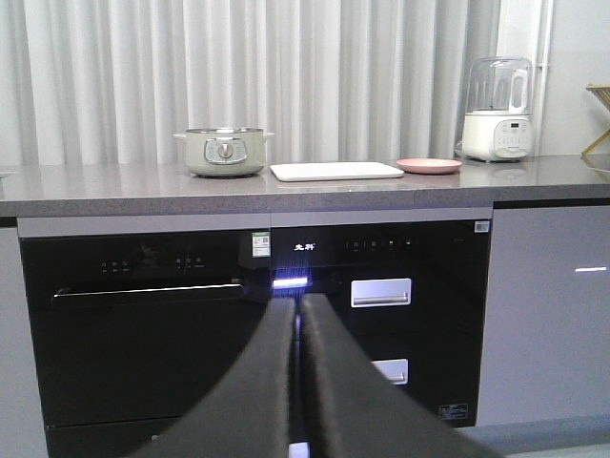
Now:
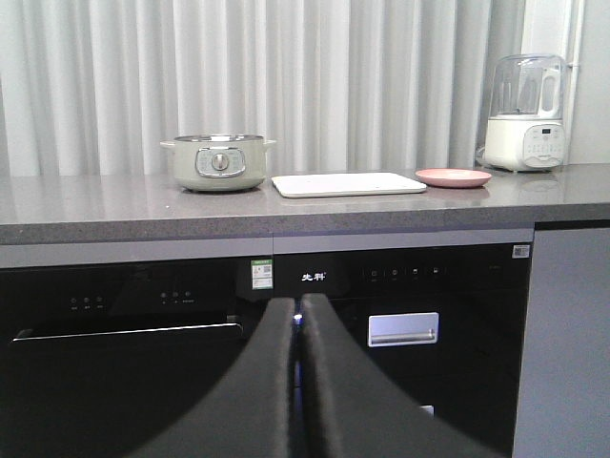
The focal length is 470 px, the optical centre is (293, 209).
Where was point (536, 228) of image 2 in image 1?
[494, 207]
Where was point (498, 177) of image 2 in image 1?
[473, 167]
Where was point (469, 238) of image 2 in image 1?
[436, 214]
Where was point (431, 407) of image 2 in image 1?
[406, 361]
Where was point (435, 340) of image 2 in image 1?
[408, 302]
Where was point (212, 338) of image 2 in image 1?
[219, 296]
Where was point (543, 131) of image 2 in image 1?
[512, 125]
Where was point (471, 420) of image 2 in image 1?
[440, 372]
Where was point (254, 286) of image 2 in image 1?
[254, 254]
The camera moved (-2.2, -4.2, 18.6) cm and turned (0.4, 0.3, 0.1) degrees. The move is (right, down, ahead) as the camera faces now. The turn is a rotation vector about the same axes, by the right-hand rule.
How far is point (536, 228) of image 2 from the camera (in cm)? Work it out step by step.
In image 1: (494, 207)
Lens distortion: small
With the camera's turn undone = (494, 207) rotated by (-0.4, -0.3, -0.1) degrees = (491, 210)
Shift in x = 491 − 536 = -45 px
Pixels from centre = 491 − 293 = 198 px
Depth = (focal length × move right − pixels from centre × move ahead) / shift = (470 × (-2.2) − 198 × 18.6) / (-45) = (-1034 − 3682.8) / (-45) = -4716.8 / (-45) = 104.8 cm
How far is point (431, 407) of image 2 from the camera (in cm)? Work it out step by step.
In image 1: (406, 361)
Lens distortion: small
With the camera's turn undone = (406, 361) rotated by (-0.4, -0.3, -0.1) degrees = (404, 364)
Shift in y = 364 − 407 = -43 px
Pixels from centre = 364 − 209 = 155 px
Depth = (focal length × move down − pixels from centre × move ahead) / shift = (470 × (-4.2) − 155 × 18.6) / (-43) = (-1974 − 2883) / (-43) = -4857 / (-43) = 113.0 cm
